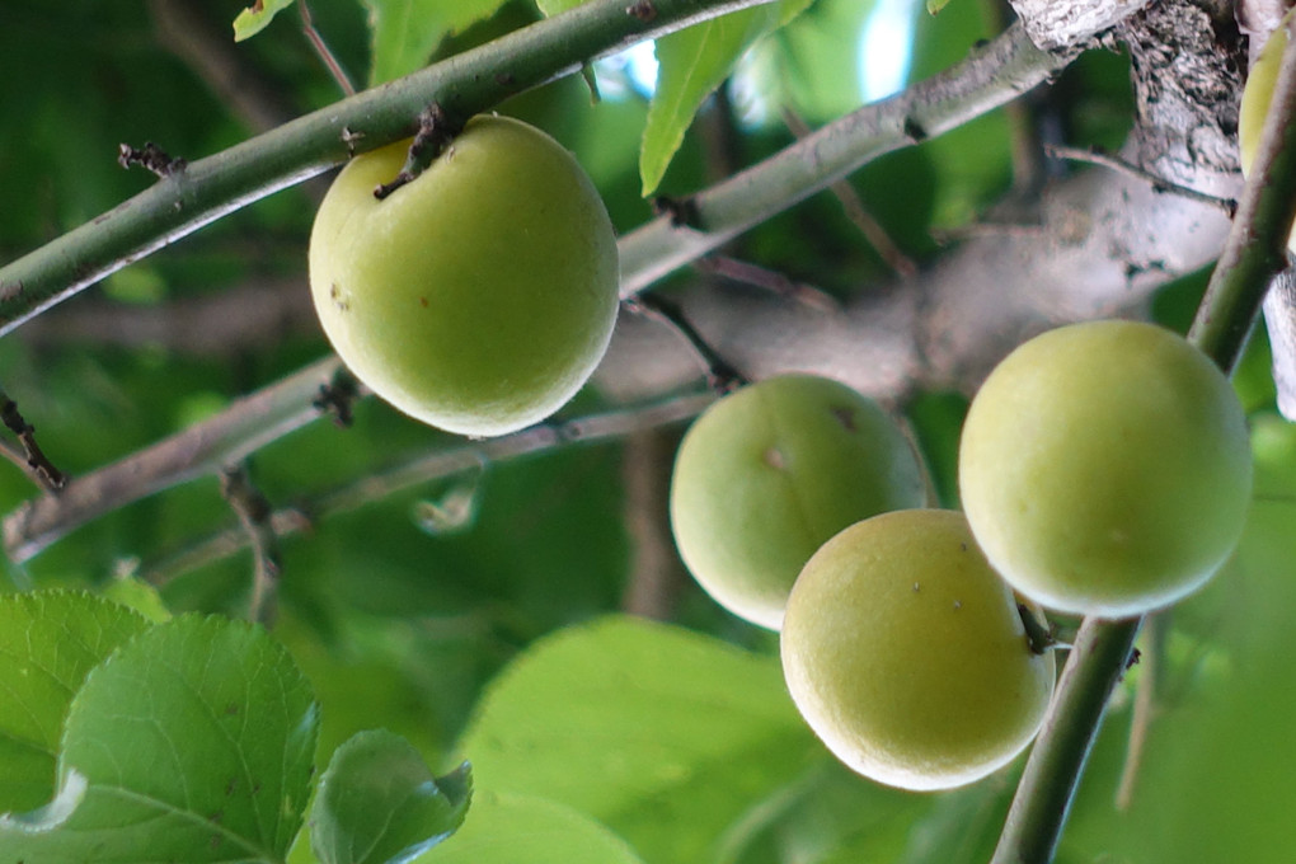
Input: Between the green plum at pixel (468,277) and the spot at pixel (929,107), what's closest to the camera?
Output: green plum at pixel (468,277)
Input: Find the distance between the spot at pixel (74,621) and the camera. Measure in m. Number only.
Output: 0.224
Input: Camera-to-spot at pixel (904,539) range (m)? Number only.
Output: 0.208
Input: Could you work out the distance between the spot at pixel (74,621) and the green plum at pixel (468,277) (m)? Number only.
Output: 0.071
